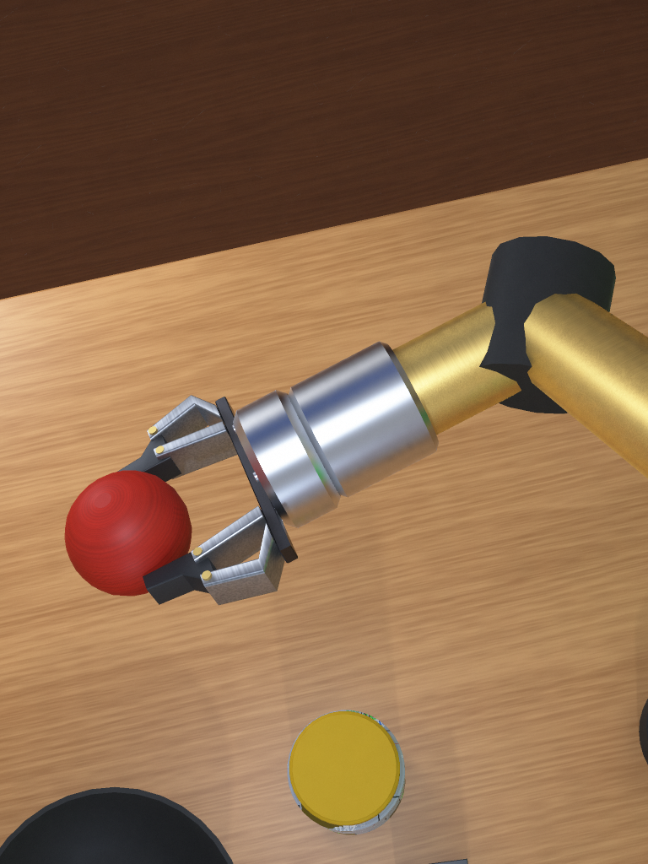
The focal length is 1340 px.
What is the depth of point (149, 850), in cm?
80.9
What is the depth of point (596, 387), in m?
0.553
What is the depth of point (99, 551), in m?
0.617
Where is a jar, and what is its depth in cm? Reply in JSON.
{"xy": [347, 772], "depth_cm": 73.2}
